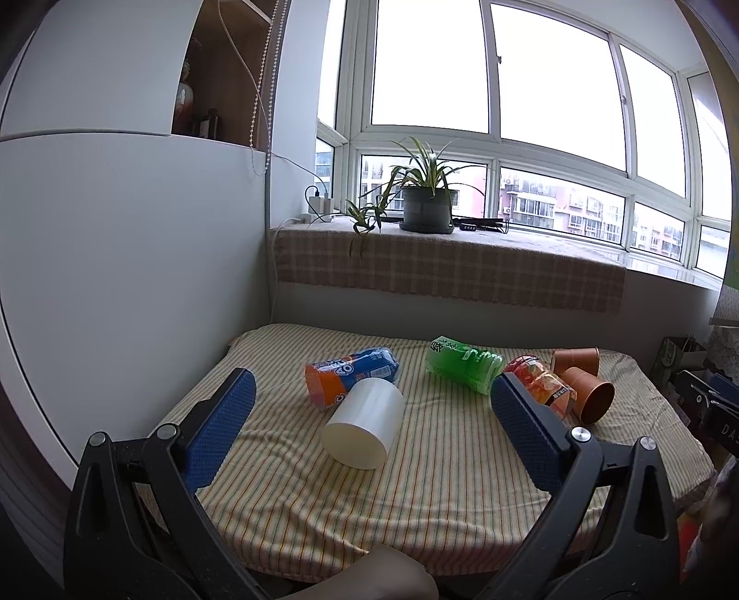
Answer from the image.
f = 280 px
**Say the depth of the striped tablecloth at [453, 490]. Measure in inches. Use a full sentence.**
The striped tablecloth at [453, 490] has a depth from the camera of 9.3 inches.

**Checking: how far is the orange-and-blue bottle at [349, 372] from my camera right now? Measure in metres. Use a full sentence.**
Relative to the camera, the orange-and-blue bottle at [349, 372] sits at a depth of 0.357 metres.

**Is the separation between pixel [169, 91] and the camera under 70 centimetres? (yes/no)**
yes

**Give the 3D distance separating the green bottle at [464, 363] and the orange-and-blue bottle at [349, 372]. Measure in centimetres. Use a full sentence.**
The 3D distance between the green bottle at [464, 363] and the orange-and-blue bottle at [349, 372] comes to 17.1 centimetres.

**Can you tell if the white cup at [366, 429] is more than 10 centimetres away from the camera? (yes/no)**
yes

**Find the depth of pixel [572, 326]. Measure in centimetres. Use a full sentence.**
In camera coordinates, pixel [572, 326] has a depth of 58.6 centimetres.

